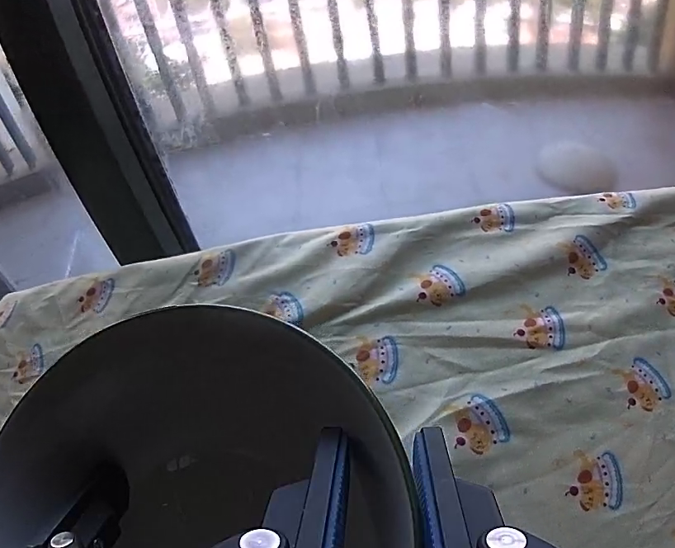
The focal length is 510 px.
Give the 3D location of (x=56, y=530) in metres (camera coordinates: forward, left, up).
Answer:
(0.118, 0.084, -0.072)

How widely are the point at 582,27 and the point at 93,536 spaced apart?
0.598m

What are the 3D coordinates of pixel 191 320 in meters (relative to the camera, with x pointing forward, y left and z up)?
(0.133, 0.039, -0.012)

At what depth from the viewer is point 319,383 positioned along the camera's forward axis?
0.119 meters

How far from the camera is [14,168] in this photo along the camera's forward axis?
6.942 ft

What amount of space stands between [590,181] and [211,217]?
511 mm

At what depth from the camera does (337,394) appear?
116 mm

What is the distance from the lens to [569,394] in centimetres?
28.9

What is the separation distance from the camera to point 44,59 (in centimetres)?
40.1

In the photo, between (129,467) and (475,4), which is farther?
(475,4)

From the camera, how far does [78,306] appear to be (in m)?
0.414

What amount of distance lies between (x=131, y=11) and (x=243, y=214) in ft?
0.989

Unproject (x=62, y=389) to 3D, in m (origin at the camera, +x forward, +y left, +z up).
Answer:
(0.132, 0.082, -0.032)

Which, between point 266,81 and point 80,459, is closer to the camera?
point 80,459

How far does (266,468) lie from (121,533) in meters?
0.056

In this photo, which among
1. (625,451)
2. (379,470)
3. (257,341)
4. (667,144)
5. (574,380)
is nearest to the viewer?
(379,470)

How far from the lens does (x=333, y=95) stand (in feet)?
1.774

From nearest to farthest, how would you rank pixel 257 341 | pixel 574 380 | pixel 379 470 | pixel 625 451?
pixel 379 470, pixel 257 341, pixel 625 451, pixel 574 380

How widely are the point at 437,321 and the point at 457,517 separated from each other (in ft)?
0.877

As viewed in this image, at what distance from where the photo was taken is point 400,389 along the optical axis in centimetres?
31.5

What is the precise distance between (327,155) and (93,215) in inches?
11.29

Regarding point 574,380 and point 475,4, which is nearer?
point 574,380

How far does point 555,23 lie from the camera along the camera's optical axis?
469 mm
